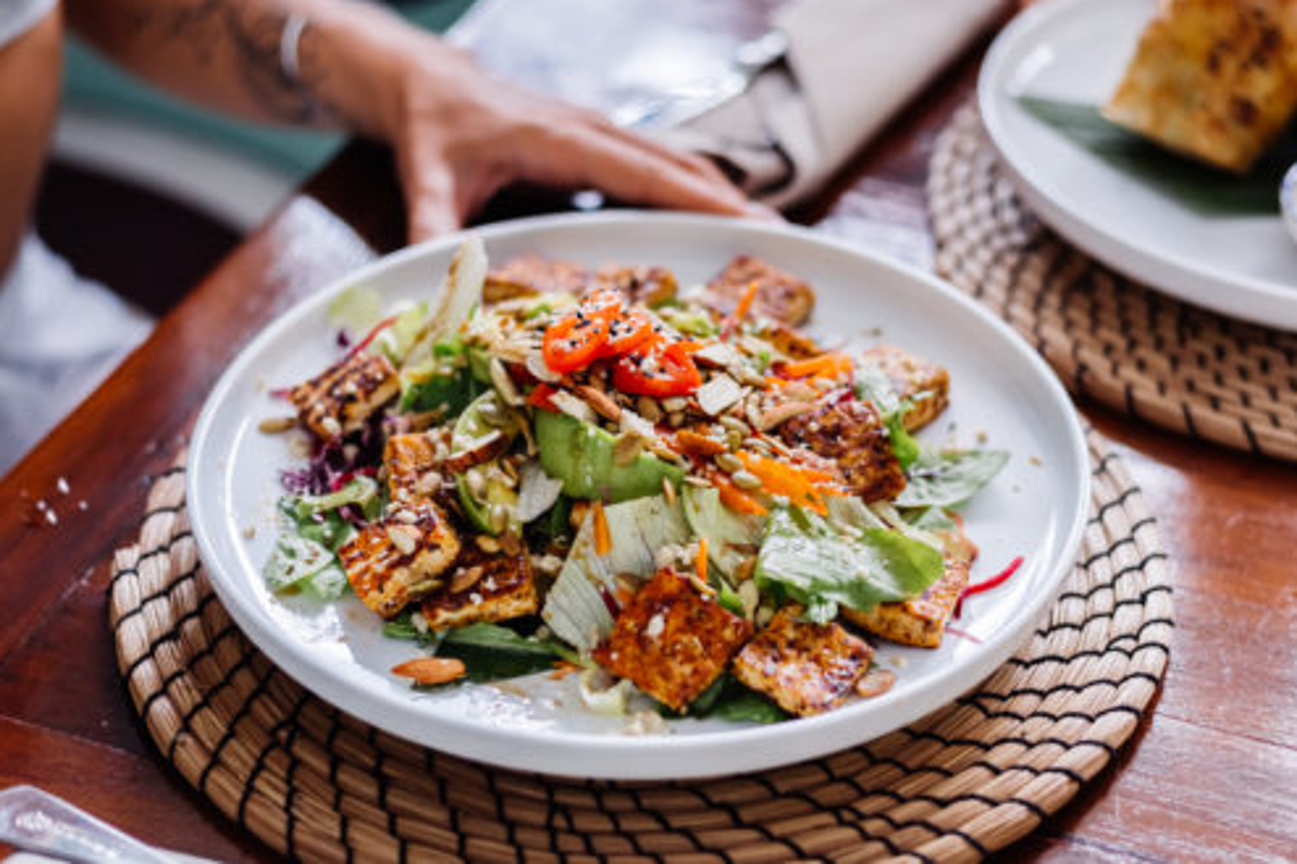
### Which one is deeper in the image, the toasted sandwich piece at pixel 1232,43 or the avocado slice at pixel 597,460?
the toasted sandwich piece

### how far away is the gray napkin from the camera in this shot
91.5 centimetres

